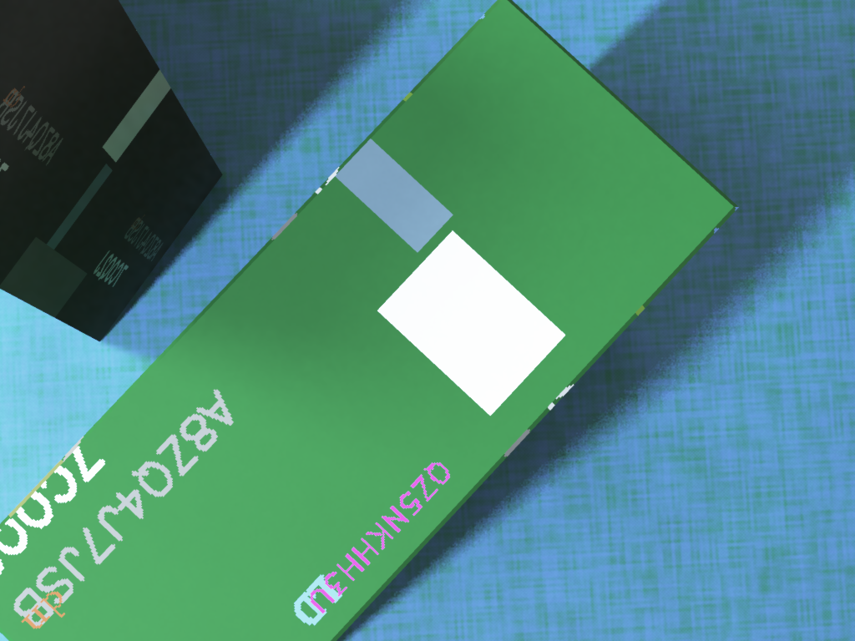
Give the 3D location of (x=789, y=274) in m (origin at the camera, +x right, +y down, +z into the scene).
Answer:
(0.108, -0.014, 0.607)

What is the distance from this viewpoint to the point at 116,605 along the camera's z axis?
383mm

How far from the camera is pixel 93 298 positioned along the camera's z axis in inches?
21.93

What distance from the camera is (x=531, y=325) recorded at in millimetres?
389

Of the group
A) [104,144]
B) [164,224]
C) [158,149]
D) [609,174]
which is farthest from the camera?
[164,224]

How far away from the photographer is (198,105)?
2.007 feet

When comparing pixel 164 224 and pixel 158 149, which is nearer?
pixel 158 149

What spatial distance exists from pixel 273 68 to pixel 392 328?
24.1cm

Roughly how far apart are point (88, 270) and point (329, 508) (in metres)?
0.168

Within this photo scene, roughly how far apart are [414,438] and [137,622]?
63mm

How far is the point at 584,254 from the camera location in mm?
390

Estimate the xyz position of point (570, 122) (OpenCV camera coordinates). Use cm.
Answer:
(2.8, -3.8, 39.2)

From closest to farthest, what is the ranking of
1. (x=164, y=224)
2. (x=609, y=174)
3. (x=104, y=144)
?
1. (x=609, y=174)
2. (x=104, y=144)
3. (x=164, y=224)

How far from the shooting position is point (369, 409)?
0.387 m

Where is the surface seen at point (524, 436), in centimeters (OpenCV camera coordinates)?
(1.9, 2.2, 38.7)

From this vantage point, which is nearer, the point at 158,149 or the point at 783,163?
the point at 158,149

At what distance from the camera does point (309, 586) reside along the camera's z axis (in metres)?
0.384

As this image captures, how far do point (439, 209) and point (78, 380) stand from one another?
241 mm

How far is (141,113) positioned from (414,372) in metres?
0.124

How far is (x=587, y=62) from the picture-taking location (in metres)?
0.613

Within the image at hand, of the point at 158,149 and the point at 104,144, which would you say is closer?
the point at 104,144

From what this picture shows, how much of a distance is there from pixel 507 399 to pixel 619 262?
3.4 cm

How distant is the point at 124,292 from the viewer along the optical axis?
59.0cm
